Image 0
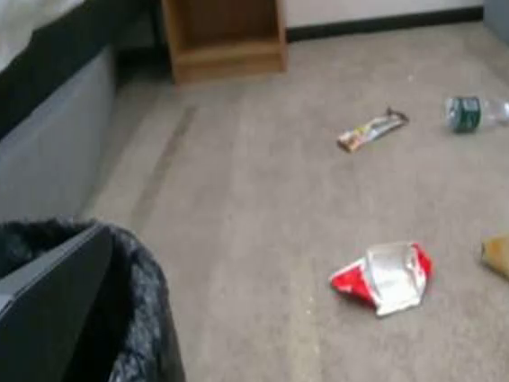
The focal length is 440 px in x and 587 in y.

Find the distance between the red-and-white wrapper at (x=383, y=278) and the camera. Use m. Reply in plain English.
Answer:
The range from the camera to the red-and-white wrapper at (x=383, y=278) is 0.648 m.
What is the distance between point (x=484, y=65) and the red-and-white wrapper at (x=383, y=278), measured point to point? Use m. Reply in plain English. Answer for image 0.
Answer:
The estimated distance from the red-and-white wrapper at (x=383, y=278) to point (x=484, y=65) is 0.968 m.
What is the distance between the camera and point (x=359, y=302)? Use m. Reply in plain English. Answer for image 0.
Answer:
Point (x=359, y=302) is at a depth of 0.661 m.
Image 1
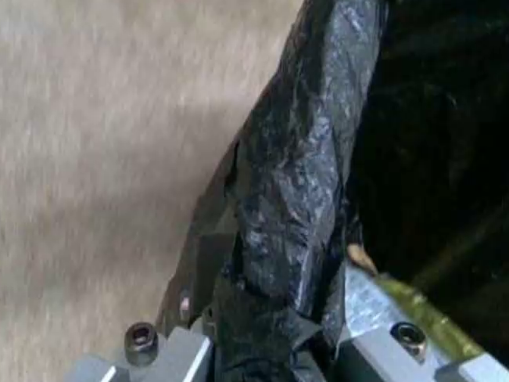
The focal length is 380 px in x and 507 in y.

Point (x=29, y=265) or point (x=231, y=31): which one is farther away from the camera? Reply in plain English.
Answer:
Between point (x=29, y=265) and point (x=231, y=31), the greater distance from the camera belongs to point (x=231, y=31).
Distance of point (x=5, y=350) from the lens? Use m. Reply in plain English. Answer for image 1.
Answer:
Seen from the camera, point (x=5, y=350) lies at a depth of 0.238 m.
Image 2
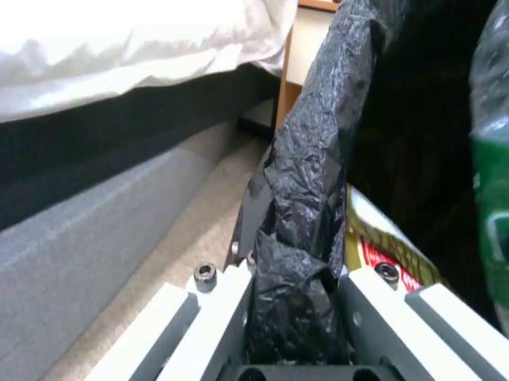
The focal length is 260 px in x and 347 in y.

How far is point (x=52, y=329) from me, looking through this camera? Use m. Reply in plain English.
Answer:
The z-distance from the camera to point (x=52, y=329) is 0.373 m.
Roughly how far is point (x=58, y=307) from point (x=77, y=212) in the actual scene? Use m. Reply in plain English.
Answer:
Point (x=58, y=307) and point (x=77, y=212) sit about 0.108 m from each other.
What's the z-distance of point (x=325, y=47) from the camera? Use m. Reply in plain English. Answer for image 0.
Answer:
The range from the camera to point (x=325, y=47) is 1.728 m.
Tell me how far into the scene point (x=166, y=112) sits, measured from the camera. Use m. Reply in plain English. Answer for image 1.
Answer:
From the look of it, point (x=166, y=112) is 0.337 m from the camera.
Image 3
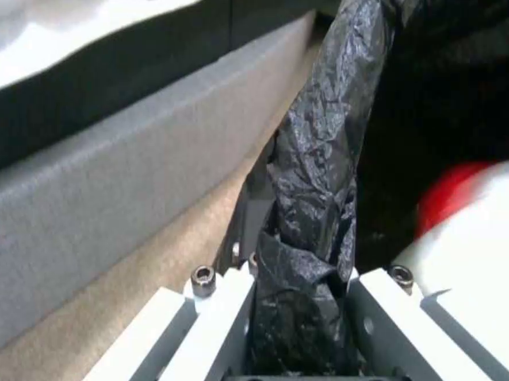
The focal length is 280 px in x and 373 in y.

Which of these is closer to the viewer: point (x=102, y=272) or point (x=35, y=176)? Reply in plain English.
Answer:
Of point (x=102, y=272) and point (x=35, y=176), nearest the camera position is point (x=35, y=176).
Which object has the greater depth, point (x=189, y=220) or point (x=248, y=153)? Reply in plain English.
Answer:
Of the two, point (x=189, y=220) and point (x=248, y=153), the farther is point (x=248, y=153).
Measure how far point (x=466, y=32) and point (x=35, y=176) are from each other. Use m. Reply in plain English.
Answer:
The Euclidean distance from point (x=466, y=32) to point (x=35, y=176) measures 0.371 m.
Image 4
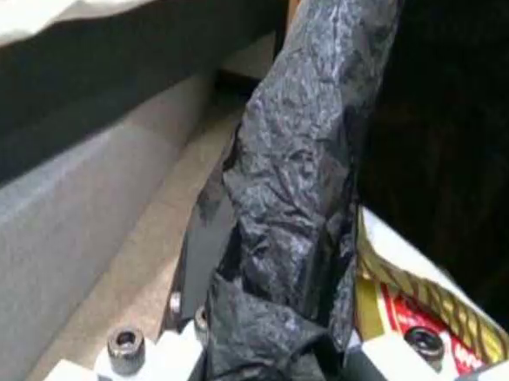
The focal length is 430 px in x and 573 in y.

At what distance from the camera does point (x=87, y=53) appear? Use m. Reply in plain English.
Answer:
In this image, the depth of point (x=87, y=53) is roughly 0.438 m.
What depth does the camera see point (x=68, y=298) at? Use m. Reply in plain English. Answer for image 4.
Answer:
From the lens, point (x=68, y=298) is about 0.515 m away.
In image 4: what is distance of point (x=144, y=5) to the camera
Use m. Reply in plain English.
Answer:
The distance between the lens and point (x=144, y=5) is 0.492 m.
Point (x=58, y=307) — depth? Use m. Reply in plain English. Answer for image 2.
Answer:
The camera sees point (x=58, y=307) at a depth of 0.374 m.
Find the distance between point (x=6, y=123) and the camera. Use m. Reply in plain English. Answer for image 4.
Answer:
The camera is separated from point (x=6, y=123) by 0.375 m.
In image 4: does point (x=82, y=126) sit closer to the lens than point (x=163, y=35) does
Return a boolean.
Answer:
true
